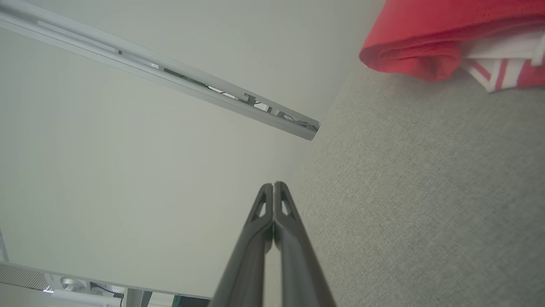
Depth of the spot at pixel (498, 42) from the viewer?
14.0 centimetres

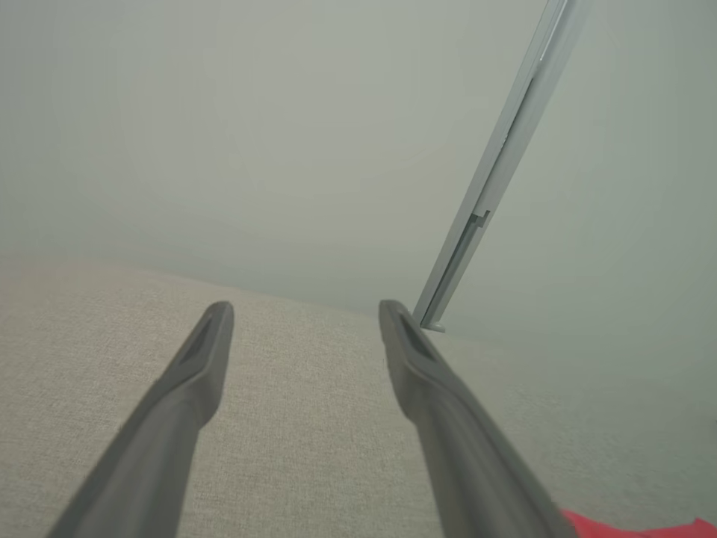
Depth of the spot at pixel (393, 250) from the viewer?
74.8 centimetres

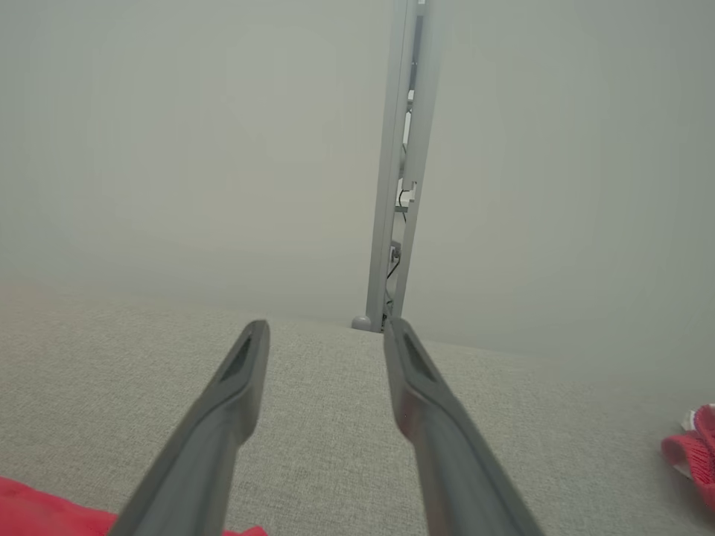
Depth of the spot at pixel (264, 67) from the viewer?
59.2 centimetres

